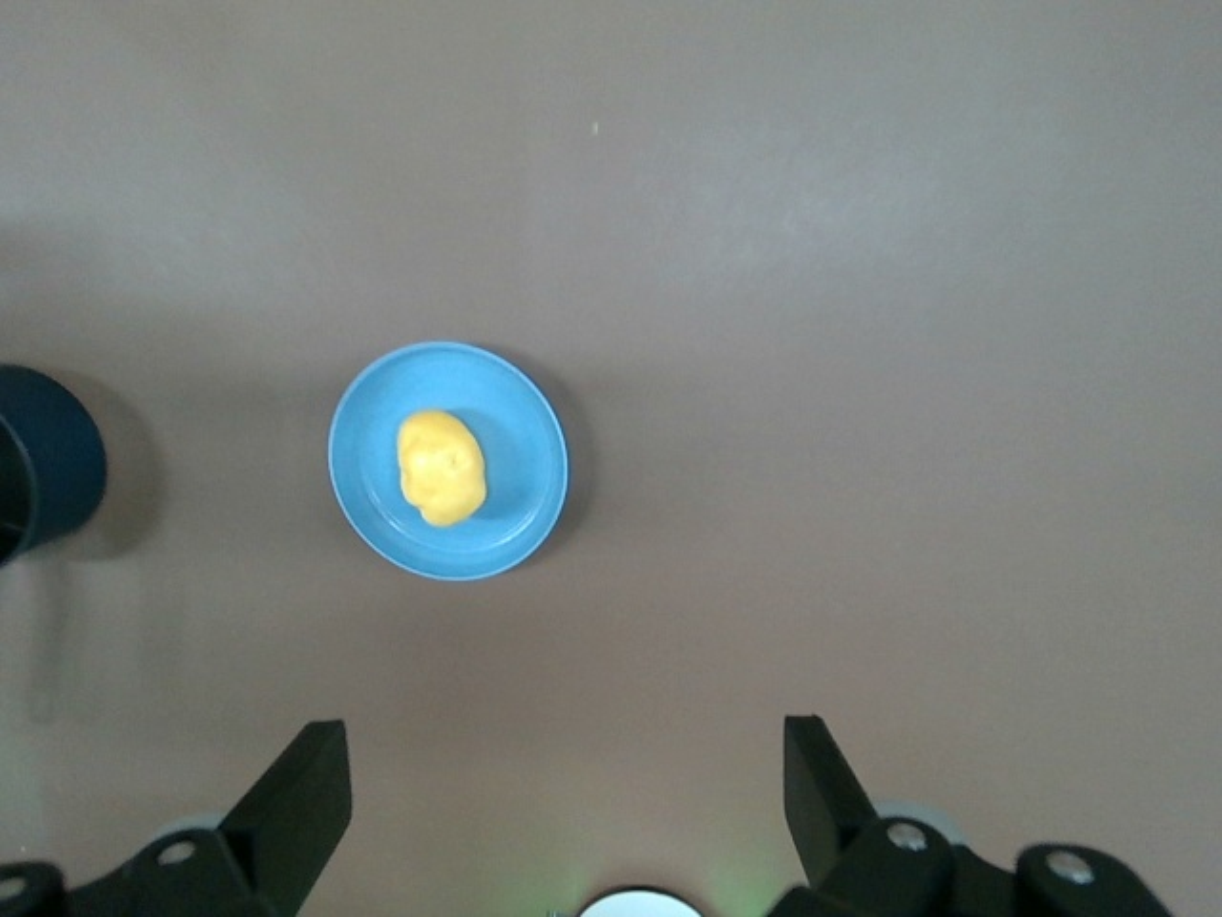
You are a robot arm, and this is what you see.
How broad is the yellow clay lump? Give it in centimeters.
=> roughly 6.5 cm
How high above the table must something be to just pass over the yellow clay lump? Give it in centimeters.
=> roughly 5.5 cm
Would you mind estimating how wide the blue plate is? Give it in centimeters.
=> roughly 19.7 cm
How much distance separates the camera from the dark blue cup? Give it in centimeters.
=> roughly 58.2 cm
